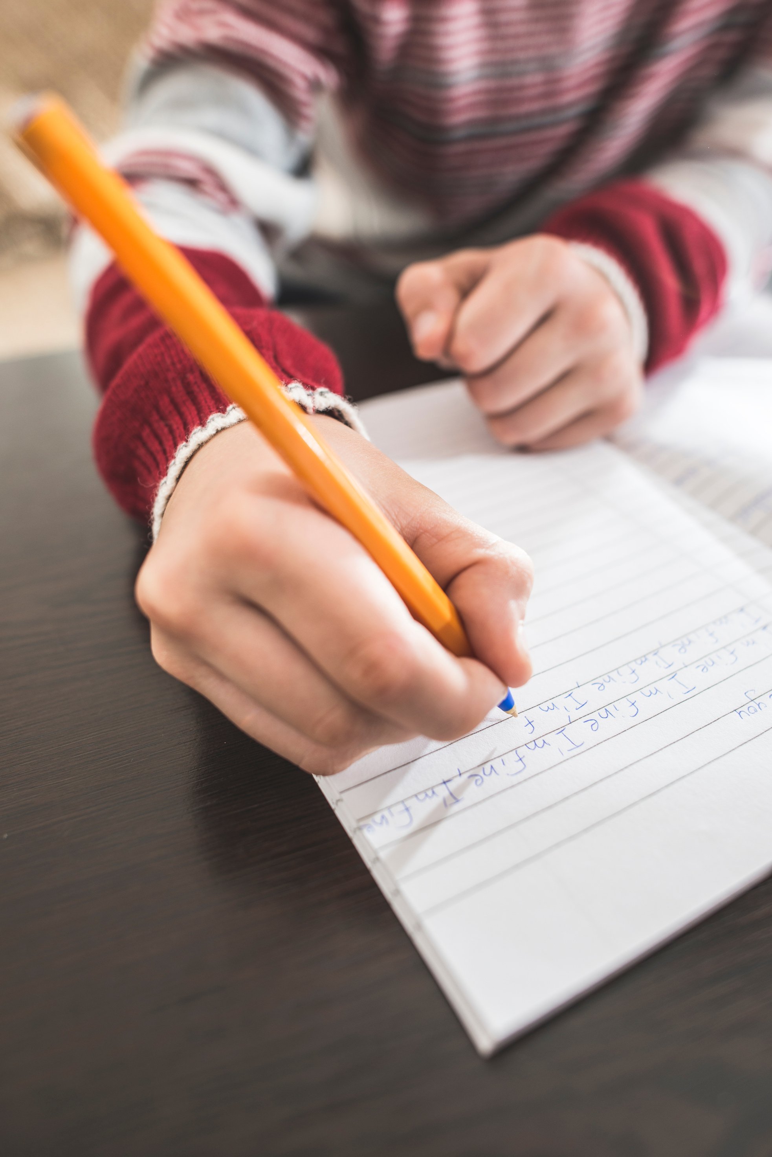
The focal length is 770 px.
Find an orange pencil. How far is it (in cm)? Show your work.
Location: (224, 353)
Edges: (24, 103), (510, 709)
Apparent span = sqrt((510 - 24)**2 + (709 - 103)**2) = 777 px
Real span ~ 12.5 cm
Depth = focal length * real span / apparent span = 770 * 12.5 / 777 = 12.4 cm
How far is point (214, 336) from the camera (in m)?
0.124
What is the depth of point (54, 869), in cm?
14.9
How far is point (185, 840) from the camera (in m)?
0.152
